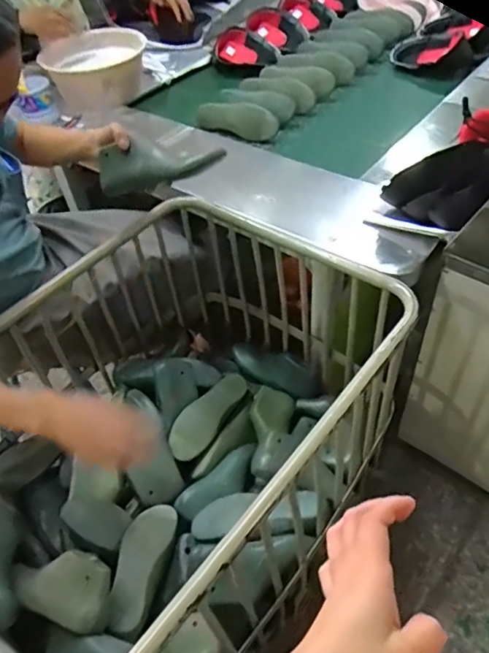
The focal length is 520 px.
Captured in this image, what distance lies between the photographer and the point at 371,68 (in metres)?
1.543

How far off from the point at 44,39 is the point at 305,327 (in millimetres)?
1053

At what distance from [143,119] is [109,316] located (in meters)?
0.558

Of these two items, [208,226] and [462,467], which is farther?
[462,467]

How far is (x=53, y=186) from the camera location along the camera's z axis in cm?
156.0

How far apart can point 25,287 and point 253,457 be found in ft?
1.911

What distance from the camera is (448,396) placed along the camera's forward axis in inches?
47.35

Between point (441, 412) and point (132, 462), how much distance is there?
2.396 feet

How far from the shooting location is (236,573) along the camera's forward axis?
2.750 feet

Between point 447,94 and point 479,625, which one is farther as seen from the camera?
point 447,94

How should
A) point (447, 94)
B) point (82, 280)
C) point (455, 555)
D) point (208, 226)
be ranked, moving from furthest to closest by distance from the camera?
1. point (447, 94)
2. point (455, 555)
3. point (208, 226)
4. point (82, 280)

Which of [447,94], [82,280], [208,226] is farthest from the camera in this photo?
[447,94]

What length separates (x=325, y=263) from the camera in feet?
3.360

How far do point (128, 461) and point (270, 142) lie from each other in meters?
0.854

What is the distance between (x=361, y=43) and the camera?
160.9 centimetres

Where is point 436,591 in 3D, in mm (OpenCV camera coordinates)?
(456, 630, 1237)

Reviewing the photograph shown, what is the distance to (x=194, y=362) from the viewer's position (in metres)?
1.217

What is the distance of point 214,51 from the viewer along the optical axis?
1620 mm

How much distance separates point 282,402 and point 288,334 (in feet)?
0.540

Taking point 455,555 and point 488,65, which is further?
point 488,65

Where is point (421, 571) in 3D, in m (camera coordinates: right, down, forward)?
(0.430, 0.595, 1.263)

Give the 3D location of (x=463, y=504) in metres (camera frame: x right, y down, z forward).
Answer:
(0.572, 0.463, 1.354)

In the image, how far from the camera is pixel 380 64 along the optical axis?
155.3cm
